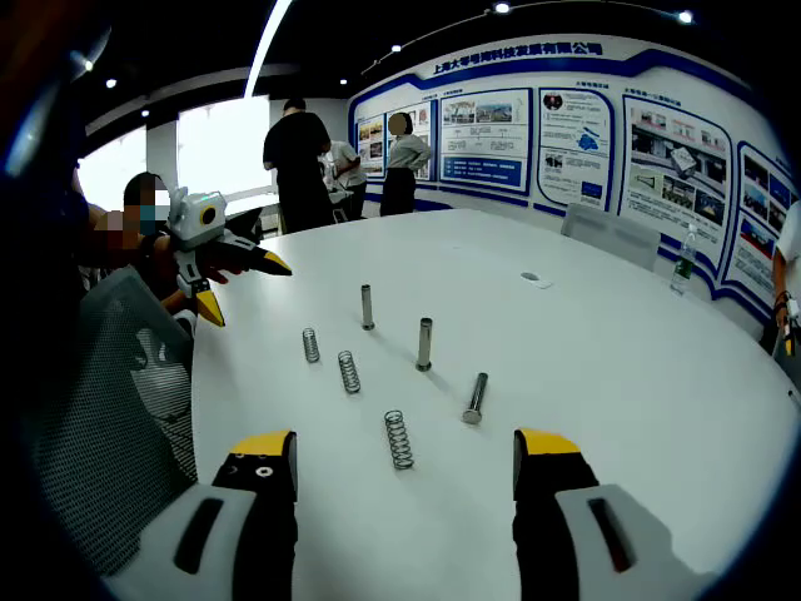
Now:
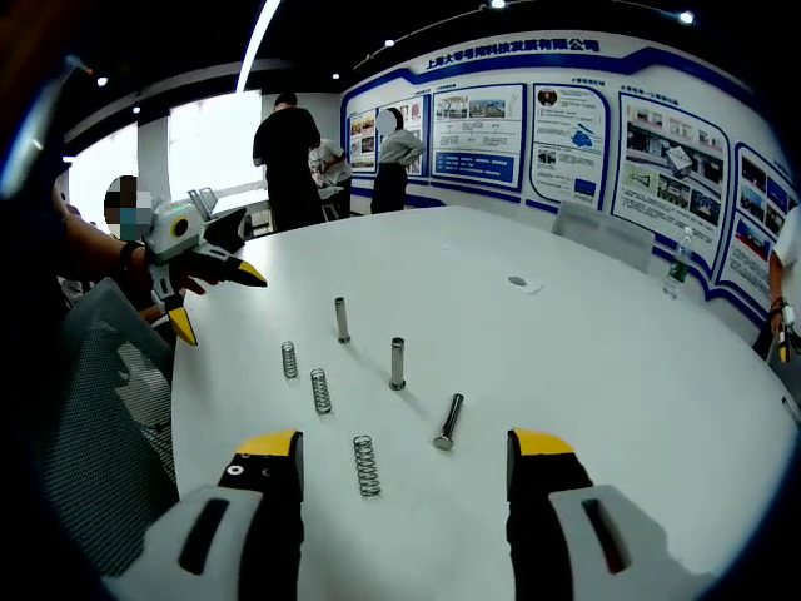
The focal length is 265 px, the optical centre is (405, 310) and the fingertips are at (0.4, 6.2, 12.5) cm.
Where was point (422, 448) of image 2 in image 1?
[450, 423]
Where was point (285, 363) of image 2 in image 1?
[307, 348]
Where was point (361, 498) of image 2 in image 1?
[393, 473]
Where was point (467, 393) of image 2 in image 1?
[489, 373]
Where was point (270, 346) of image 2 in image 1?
[291, 333]
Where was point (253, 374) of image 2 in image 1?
[276, 359]
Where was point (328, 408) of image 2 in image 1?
[357, 388]
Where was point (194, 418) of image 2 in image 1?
[216, 401]
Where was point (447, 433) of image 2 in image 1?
[475, 408]
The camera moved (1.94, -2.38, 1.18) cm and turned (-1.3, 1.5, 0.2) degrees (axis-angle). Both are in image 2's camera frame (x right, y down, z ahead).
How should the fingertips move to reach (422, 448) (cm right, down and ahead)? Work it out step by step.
Same point in image 1: (450, 423)
Lens distortion: too large to triangulate
Depth ≈ 20.0 cm
Right of the camera ≈ 1.4 cm
Down from the camera ≈ 11.6 cm
Offset = (right, down, depth) − fingertips = (1.4, 11.6, 20.0) − (0.4, 6.2, 12.5) = (1.0, 5.4, 7.5) cm
Between the fingers? no
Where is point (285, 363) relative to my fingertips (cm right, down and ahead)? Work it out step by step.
Same point in image 1: (307, 348)
Lens distortion: too large to triangulate
Depth ≈ 27.9 cm
Right of the camera ≈ -13.7 cm
Down from the camera ≈ 6.2 cm
Offset = (right, down, depth) − fingertips = (-13.7, 6.2, 27.9) − (0.4, 6.2, 12.5) = (-14.1, 0.0, 15.4) cm
Between the fingers? no
